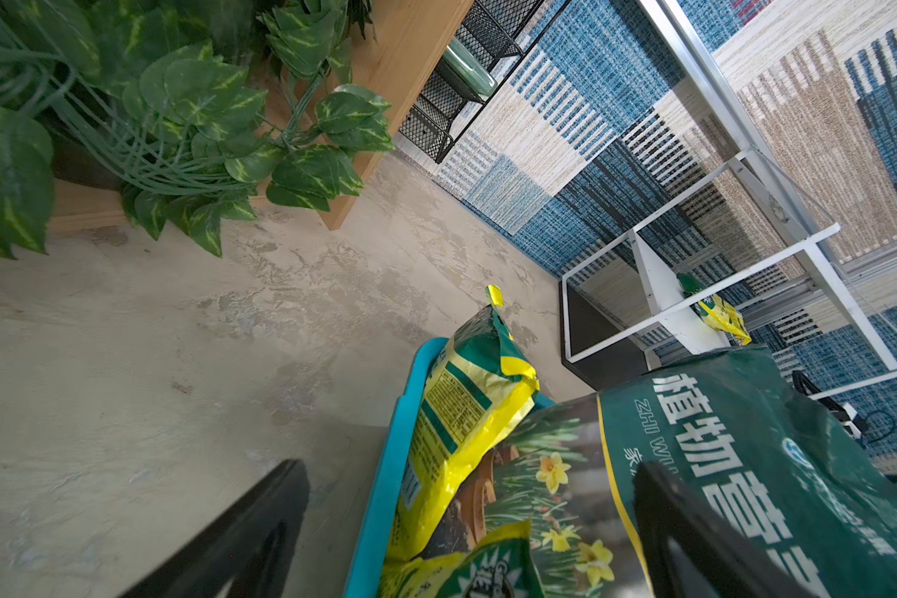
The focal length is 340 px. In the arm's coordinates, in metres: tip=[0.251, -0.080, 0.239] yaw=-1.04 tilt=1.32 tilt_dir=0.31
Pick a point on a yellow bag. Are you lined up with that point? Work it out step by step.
Yellow bag: pixel (482, 383)
Going straight down, the gripper lands at: (249, 570)
Error right in the image ~ 0.065 m
Error up in the image ~ 0.080 m
Image right, in the arm's axes = (cos(yaw), sin(yaw)) = (cos(-1.04), sin(-1.04)) = (0.506, -0.862)
Image up, in the arm's axes = (-sin(yaw), cos(yaw)) = (0.862, 0.506)
Move = error right * image right + error up * image up = 0.065 * (0.506, -0.862) + 0.080 * (0.862, 0.506) = (0.102, -0.016) m
New position = tip + move = (0.251, -0.080) + (0.102, -0.016) = (0.353, -0.096) m
Length of the move = sqrt(0.102**2 + (-0.016)**2) = 0.103 m
Lined up (within 0.02 m)? 0.103 >= 0.02, so no
